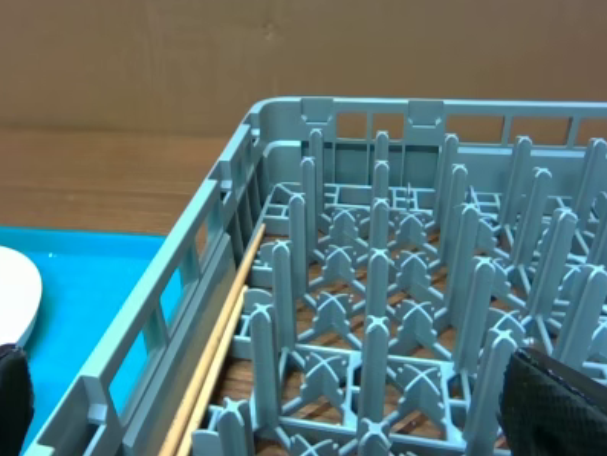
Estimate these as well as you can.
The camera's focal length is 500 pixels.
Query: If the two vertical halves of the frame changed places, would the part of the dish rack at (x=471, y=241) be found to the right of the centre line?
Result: no
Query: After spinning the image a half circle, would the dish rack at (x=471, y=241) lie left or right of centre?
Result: left
